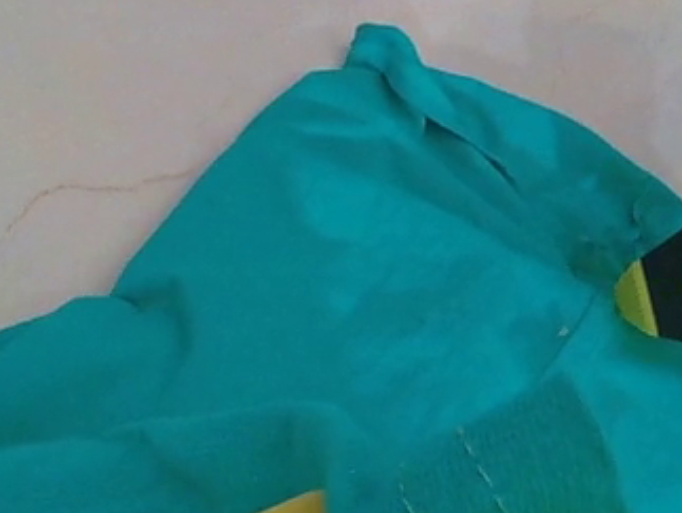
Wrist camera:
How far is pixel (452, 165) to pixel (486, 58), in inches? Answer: The actual distance between pixel (452, 165) and pixel (486, 58) is close to 5 inches.
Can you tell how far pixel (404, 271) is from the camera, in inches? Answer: Pixel (404, 271) lies at roughly 15 inches from the camera.
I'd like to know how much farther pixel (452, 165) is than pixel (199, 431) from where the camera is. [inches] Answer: Measured from the camera, pixel (452, 165) sits behind pixel (199, 431) by 6 inches.
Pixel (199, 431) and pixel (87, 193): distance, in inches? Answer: The direct distance between pixel (199, 431) and pixel (87, 193) works out to 5 inches.
